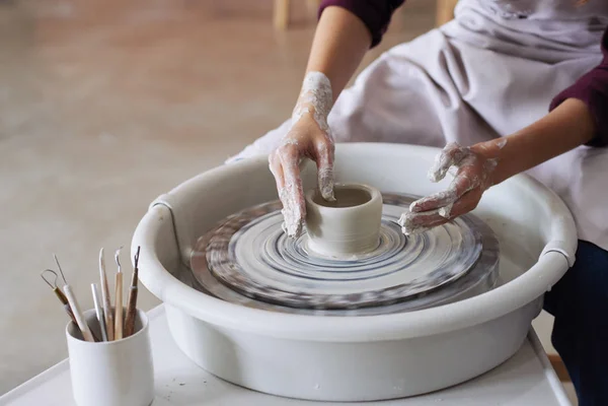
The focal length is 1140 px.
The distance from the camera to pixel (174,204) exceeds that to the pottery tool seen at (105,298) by 0.22 metres.
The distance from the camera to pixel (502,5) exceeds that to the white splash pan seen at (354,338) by 0.50 metres.
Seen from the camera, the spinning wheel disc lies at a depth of 1.29 metres.
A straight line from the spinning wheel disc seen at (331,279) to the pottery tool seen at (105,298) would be 0.26 metres long.
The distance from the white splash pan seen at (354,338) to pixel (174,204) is 0.38 metres.
